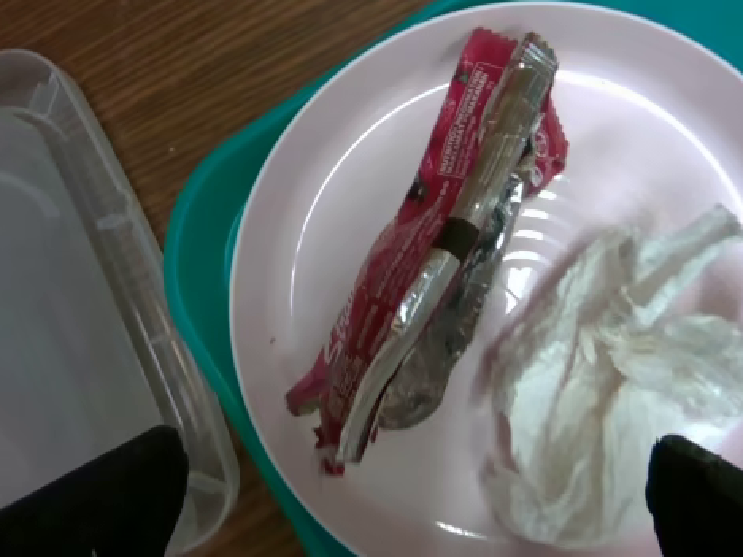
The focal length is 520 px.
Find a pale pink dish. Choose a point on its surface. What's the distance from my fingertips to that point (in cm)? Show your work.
Where the fingertips would meet: pixel (413, 455), depth ~ 9.5 cm
Pale pink dish: pixel (683, 143), depth ~ 17.0 cm
Forward = object depth - fingertip depth = 17.0 - 9.5 = 7.5 cm
Right of the fingertips ~ 8.8 cm
Down from the fingertips ~ -7.7 cm
Straight-line distance = sqrt(forward**2 + right**2 + down**2) = sqrt(7.5**2 + 8.8**2 + (-7.7)**2) = 13.9 cm
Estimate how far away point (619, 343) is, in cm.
14.5
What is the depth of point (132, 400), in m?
0.190
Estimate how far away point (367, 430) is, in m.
0.131
